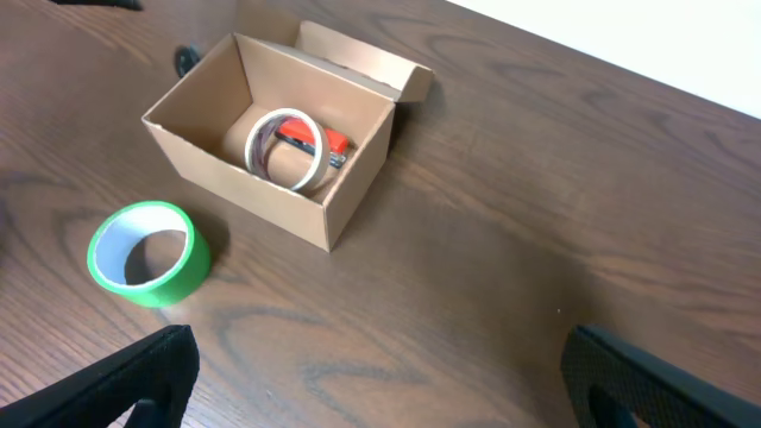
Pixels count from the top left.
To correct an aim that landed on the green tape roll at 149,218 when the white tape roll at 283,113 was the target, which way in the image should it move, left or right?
right

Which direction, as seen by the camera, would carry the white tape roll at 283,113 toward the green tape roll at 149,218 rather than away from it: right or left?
left

